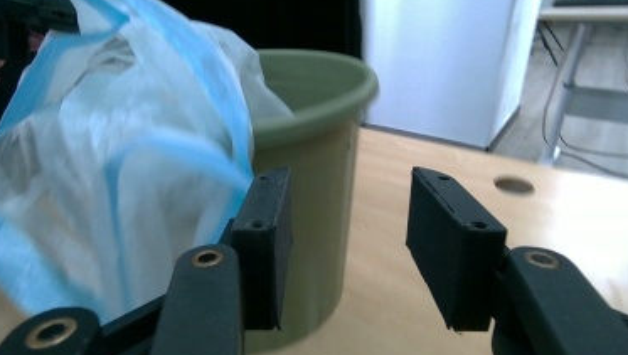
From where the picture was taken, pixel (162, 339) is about 0.05 m away.
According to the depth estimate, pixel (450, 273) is 0.08 m from the camera.
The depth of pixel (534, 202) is 0.45 m.
